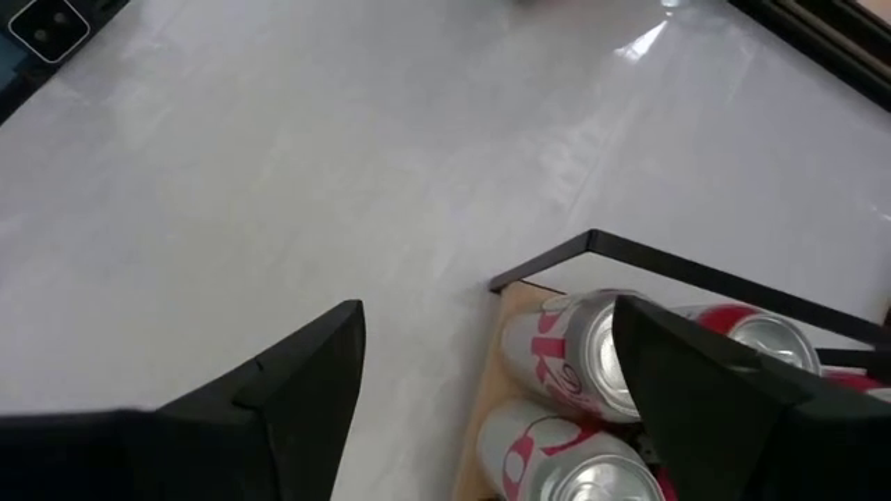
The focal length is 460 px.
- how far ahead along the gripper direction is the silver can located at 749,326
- 10.0 centimetres
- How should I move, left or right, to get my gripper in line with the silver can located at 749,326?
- right
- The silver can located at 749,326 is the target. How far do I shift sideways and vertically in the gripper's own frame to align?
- right by 14.0 centimetres, then down by 5.7 centimetres
